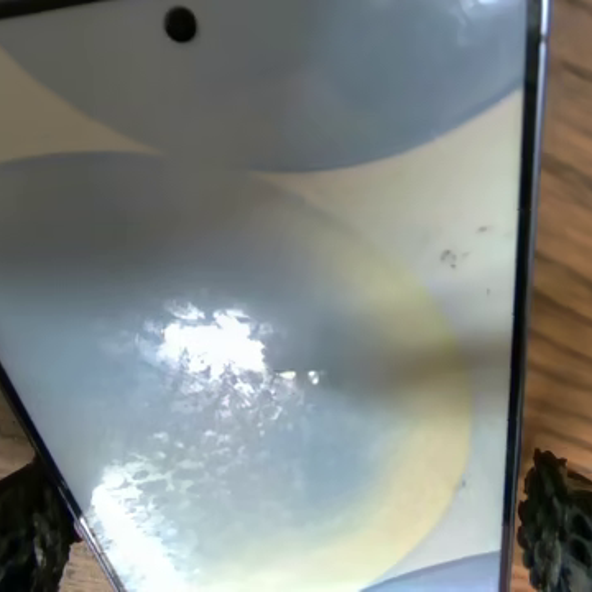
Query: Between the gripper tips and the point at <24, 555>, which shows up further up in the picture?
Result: The gripper tips
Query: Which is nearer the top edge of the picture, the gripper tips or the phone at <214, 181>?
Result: The phone at <214, 181>
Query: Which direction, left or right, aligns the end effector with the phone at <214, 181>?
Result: Left
